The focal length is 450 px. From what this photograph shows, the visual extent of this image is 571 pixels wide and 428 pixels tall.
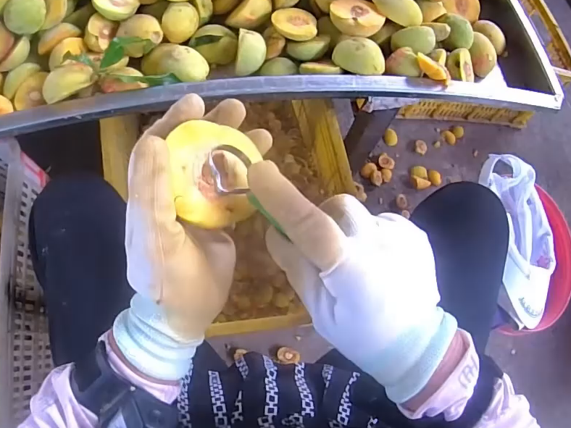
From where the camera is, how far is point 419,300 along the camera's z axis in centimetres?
25.2

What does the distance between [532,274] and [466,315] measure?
0.256 meters

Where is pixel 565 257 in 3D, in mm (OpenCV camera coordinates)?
(527, 47, 702)

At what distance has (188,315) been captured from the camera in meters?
0.256

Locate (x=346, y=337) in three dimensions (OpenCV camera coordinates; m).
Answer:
(0.037, 0.069, 0.248)

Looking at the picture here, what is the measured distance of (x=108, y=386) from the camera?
0.248 m

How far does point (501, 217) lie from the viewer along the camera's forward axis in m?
0.473

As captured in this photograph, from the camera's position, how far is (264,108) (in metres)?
0.919

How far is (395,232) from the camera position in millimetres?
262

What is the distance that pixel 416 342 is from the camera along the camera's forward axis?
24.7cm

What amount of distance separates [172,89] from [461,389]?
0.398m

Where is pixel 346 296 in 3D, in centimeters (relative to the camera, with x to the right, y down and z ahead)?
(3.4, 4.3, 24.0)

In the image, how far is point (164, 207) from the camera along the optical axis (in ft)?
0.775

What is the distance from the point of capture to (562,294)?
68.4 centimetres
